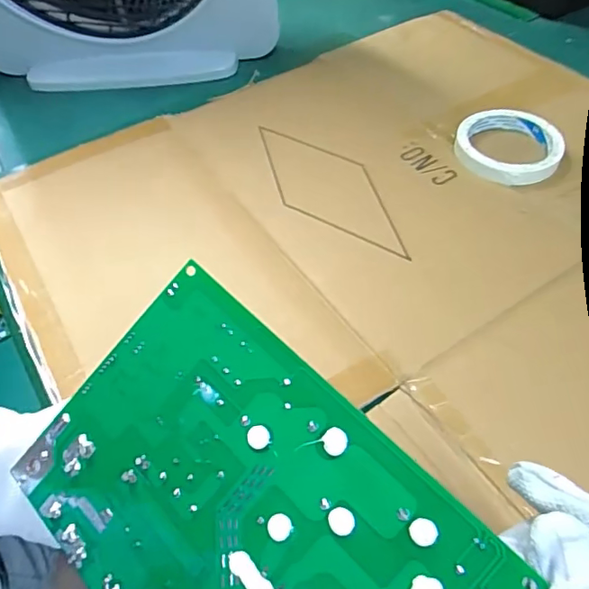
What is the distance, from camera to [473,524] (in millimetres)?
196

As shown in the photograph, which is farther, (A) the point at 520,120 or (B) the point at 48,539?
(A) the point at 520,120

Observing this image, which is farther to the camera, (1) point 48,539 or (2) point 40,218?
(2) point 40,218

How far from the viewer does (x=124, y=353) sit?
0.259 meters

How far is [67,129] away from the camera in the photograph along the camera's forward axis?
23.59 inches

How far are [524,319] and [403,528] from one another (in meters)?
0.242

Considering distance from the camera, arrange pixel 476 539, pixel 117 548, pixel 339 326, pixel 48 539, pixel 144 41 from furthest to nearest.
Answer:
pixel 144 41, pixel 339 326, pixel 48 539, pixel 117 548, pixel 476 539

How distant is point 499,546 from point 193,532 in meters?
0.123

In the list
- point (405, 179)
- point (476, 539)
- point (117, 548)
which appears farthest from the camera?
point (405, 179)

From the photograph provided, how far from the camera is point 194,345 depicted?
0.821 ft

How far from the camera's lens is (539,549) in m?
0.184

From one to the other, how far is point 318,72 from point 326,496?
1.747 feet

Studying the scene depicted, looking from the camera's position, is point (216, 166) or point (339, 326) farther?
point (216, 166)

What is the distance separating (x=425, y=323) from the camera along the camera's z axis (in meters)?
0.391

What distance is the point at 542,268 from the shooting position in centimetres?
41.8

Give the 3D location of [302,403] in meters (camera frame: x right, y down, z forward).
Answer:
(0.003, 0.047, 0.228)

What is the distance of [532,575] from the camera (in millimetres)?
187

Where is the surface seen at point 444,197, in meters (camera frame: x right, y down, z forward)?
(0.134, -0.087, 0.474)

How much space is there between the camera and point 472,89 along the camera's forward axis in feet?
1.895

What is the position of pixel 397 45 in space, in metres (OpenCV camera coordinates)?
(0.125, -0.302, 0.642)

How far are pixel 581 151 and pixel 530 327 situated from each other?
21.8cm

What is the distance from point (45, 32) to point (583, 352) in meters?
0.666

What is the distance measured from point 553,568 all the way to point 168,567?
151 mm
